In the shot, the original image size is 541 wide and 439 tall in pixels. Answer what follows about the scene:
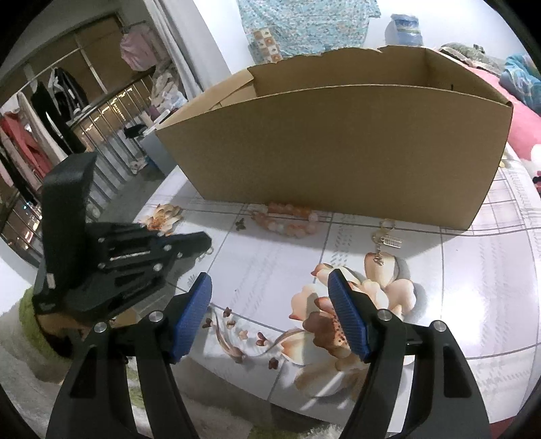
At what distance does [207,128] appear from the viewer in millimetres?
144

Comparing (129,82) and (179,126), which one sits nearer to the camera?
(179,126)

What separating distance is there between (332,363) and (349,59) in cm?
33.7

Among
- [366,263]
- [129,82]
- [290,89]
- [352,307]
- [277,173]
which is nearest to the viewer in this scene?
[352,307]

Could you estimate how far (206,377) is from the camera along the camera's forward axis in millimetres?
115

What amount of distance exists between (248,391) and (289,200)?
156 mm

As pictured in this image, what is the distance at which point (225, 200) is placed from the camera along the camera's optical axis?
0.760 ft

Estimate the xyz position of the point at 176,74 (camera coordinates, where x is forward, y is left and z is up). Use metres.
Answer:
(1.415, 0.851, 1.371)

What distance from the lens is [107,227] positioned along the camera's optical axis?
18.4cm

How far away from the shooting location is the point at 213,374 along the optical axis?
4.55 inches

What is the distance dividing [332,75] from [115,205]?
2.27m

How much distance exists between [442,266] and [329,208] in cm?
10.4

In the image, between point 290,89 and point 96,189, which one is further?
point 96,189

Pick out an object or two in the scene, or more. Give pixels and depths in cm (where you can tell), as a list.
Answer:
- table (271,270): 16.0 cm
- small metal ring (208,252)
- bead bracelet (287,221)
- cardboard box (338,148): 11.5 cm
- gold keychain (392,242): 13.5 cm

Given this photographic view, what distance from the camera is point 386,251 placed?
0.437 ft

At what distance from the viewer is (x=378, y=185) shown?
0.12 meters

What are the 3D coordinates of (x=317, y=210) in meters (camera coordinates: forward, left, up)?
(0.178, -0.043, 0.011)

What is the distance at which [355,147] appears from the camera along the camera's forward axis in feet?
0.36
